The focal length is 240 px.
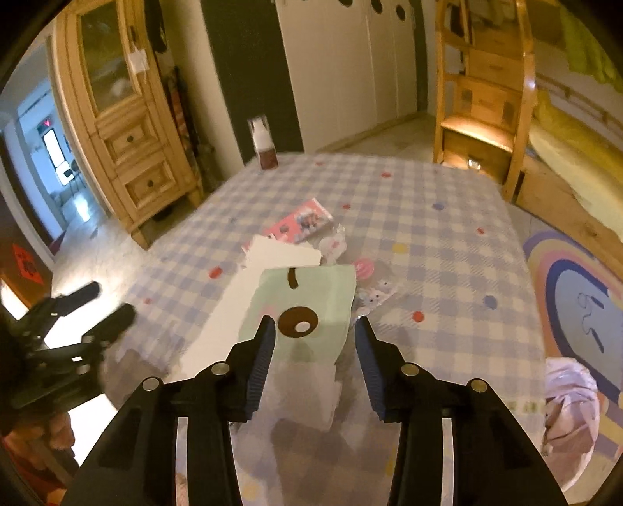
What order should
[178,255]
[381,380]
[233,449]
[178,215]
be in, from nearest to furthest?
[381,380]
[233,449]
[178,255]
[178,215]

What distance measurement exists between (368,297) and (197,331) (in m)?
0.15

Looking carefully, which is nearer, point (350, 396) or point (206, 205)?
point (350, 396)

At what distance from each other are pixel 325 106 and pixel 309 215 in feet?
4.18

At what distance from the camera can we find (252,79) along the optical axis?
0.81m

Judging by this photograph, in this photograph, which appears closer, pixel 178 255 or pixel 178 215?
pixel 178 255

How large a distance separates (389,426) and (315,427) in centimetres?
4.6

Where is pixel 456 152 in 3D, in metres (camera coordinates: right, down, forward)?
(0.806, -0.638, 1.081)

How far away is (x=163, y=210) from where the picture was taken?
1191mm

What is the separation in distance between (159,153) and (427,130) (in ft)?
6.33

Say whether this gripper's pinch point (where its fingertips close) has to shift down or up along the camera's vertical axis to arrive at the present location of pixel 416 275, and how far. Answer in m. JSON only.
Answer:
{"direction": "up", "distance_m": 0.028}

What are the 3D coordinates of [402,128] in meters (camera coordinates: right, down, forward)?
(0.725, -1.131, 1.666)

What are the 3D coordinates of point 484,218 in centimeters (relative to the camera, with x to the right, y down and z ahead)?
(20.6, -5.7, 23.3)

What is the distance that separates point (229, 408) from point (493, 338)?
183 millimetres

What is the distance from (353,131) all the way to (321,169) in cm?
135.7

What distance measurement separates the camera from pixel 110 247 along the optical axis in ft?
3.77

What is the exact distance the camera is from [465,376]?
12.9 cm

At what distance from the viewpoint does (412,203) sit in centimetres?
26.4

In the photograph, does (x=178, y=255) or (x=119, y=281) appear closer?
(x=178, y=255)

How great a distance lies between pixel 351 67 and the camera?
112.1 cm

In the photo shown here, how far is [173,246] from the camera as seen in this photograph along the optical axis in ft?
0.92

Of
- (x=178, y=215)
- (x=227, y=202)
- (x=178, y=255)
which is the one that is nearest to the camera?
(x=178, y=255)

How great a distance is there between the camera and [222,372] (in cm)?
7.5

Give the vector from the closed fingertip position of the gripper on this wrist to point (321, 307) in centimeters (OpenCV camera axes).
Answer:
(0.3, -0.8, 3.0)

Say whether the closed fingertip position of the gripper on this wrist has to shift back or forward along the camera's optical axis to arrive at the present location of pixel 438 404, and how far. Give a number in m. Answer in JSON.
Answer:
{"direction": "back", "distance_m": 0.071}

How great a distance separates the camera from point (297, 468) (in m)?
0.11

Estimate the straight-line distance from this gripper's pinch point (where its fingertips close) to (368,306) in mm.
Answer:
66
